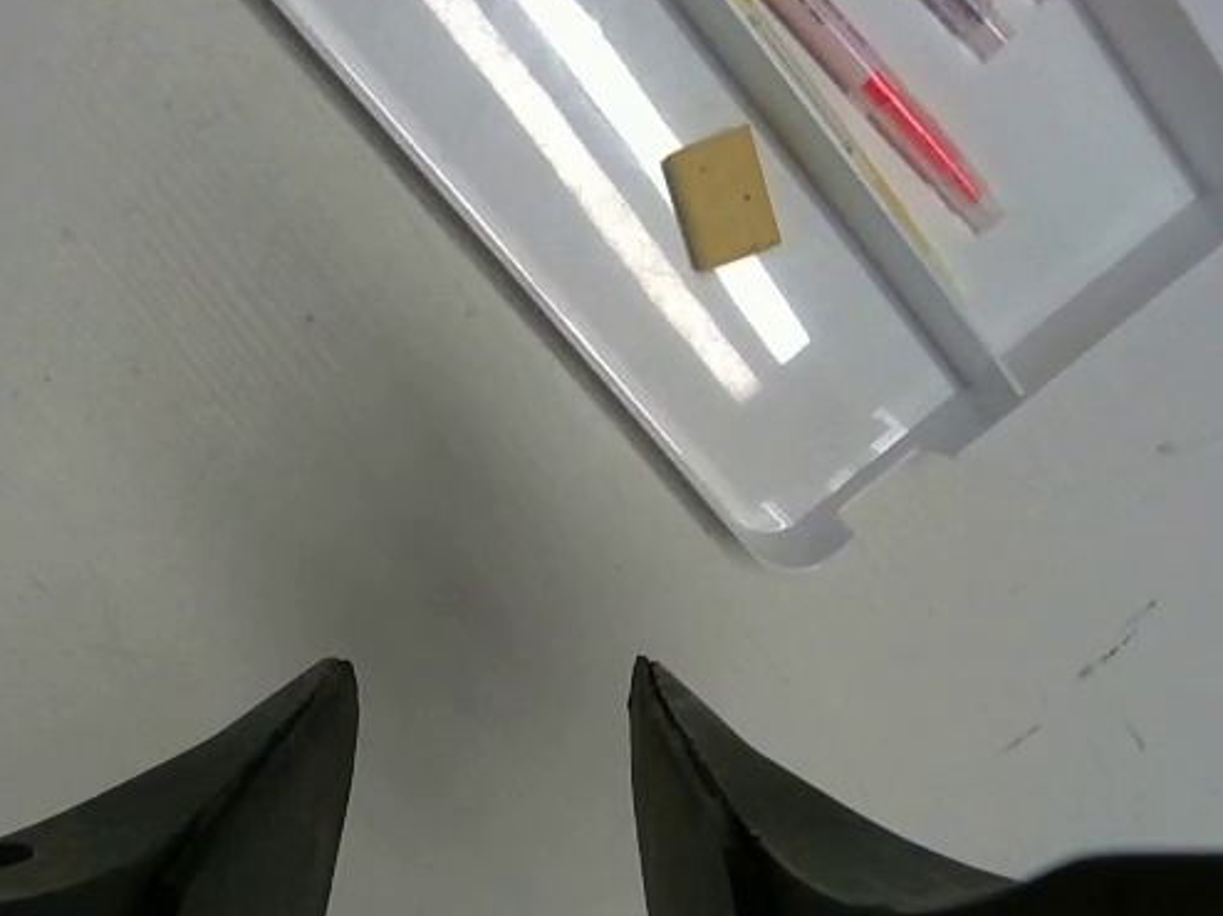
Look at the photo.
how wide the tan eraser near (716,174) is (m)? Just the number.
0.024
